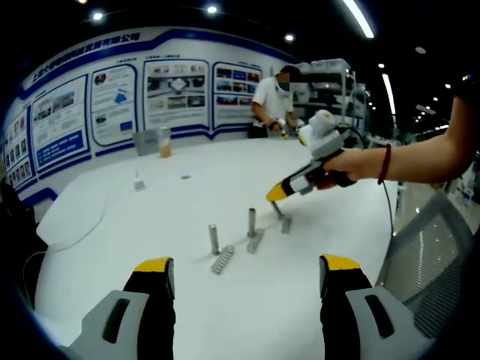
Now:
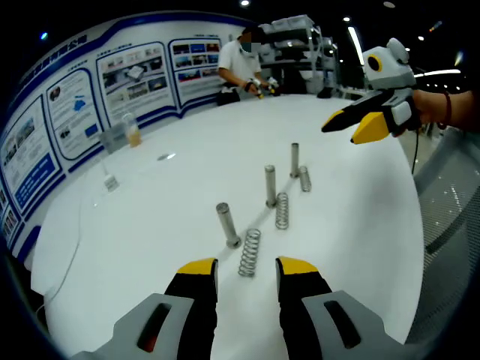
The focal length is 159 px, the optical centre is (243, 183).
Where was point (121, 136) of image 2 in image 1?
[153, 140]
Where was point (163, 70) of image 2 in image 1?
[204, 90]
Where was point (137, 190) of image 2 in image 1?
[159, 197]
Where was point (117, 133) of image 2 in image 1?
[149, 136]
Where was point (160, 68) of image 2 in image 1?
[201, 87]
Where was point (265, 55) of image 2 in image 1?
[301, 95]
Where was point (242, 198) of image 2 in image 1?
[233, 225]
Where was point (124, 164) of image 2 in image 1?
[151, 171]
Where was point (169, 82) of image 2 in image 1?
[208, 102]
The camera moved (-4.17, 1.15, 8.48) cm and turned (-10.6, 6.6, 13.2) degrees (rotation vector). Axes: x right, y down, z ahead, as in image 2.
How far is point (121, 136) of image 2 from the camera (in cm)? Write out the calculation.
In image 1: (153, 140)
Lens distortion: too large to triangulate
Depth ≈ 123.8 cm
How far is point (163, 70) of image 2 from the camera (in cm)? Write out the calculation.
In image 1: (204, 90)
Lens distortion: too large to triangulate
Depth ≈ 154.1 cm
